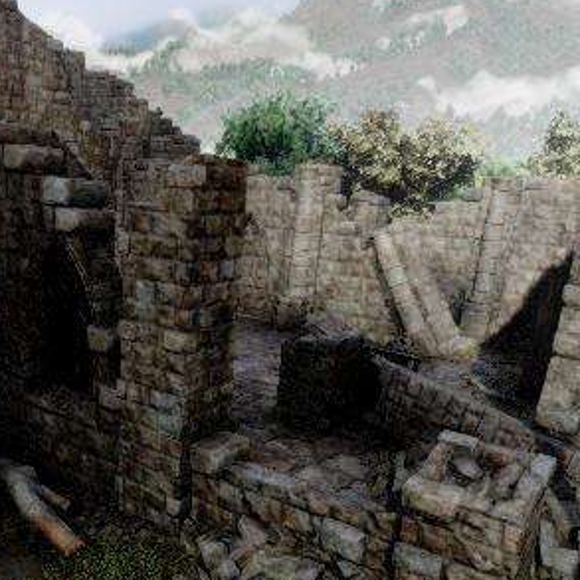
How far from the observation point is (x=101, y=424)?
1050 centimetres

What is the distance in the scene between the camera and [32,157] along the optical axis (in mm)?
10821

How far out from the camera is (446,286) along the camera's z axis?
89.0ft

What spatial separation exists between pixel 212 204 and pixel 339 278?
49.3 ft

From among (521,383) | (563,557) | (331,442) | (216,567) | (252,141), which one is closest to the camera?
(216,567)

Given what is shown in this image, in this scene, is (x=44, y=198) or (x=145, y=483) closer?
(x=145, y=483)

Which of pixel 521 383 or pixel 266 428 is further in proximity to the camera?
pixel 521 383

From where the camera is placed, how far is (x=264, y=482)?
8938mm

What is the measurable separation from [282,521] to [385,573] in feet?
5.12

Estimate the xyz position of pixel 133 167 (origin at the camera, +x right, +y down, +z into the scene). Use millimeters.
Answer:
(-7083, -5363, 28197)

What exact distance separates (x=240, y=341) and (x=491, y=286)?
410 inches

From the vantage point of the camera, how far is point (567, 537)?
9926 millimetres

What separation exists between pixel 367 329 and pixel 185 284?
50.0 ft

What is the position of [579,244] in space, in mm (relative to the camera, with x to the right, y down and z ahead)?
(5462, -780, 13363)

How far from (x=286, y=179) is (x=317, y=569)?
18097 millimetres

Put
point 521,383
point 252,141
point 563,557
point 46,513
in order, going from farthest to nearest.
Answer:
point 252,141 → point 521,383 → point 563,557 → point 46,513

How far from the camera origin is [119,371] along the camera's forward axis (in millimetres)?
10491

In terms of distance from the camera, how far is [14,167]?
35.6ft

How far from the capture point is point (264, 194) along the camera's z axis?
25096 mm

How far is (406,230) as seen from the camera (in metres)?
22.9

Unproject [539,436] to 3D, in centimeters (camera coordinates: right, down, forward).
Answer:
(444, 273, 1205)

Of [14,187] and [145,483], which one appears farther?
[14,187]

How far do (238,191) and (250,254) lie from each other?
53.7 feet
